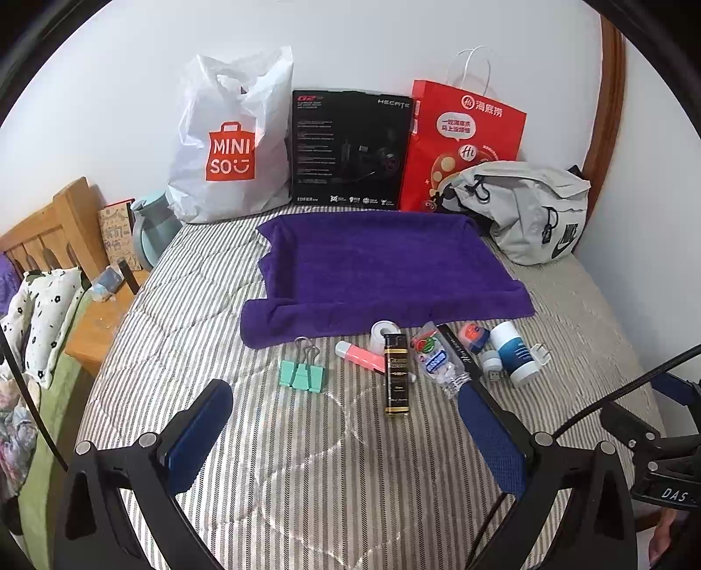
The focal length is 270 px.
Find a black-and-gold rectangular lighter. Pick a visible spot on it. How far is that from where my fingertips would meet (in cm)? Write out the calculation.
Where the fingertips would meet: at (346, 374), depth ≈ 13.1 cm
Black-and-gold rectangular lighter: at (395, 343), depth ≈ 25.2 cm
Forward = object depth - fingertip depth = 25.2 - 13.1 = 12.1 cm
Right of the fingertips ≈ 4.7 cm
Down from the fingertips ≈ 0.3 cm
Distance = sqrt(forward^2 + right^2 + down^2) = sqrt(12.1^2 + 4.7^2 + 0.3^2) = 13.0 cm
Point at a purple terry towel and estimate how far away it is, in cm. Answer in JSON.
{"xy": [337, 272], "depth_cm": 36.7}
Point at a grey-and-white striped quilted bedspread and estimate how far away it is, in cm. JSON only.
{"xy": [315, 482], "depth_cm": 19.1}
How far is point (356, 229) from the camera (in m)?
0.43
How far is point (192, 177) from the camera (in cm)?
37.8
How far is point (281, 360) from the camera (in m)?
0.27
